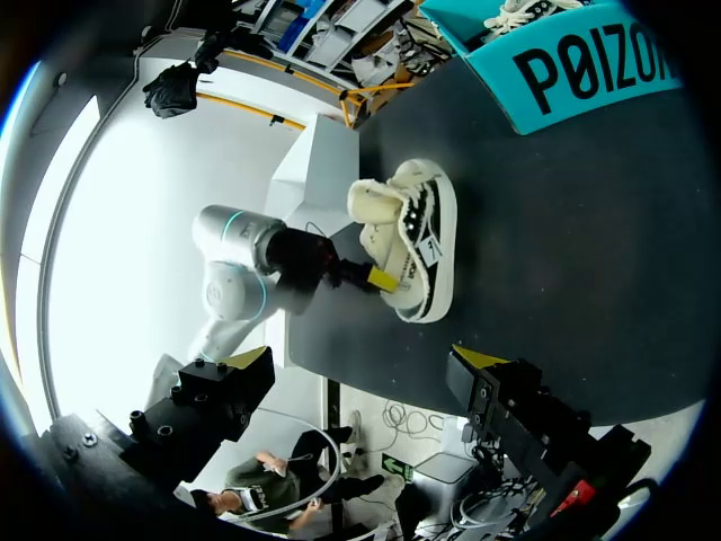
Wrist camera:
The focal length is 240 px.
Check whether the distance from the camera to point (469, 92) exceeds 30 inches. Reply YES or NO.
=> NO
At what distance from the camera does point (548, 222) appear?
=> 8.4 inches
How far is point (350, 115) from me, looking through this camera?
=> 81.0 inches
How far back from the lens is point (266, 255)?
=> 13.1 inches
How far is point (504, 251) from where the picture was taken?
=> 10.3 inches
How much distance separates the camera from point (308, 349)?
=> 25.5 inches
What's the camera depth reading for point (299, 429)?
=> 60.0 inches
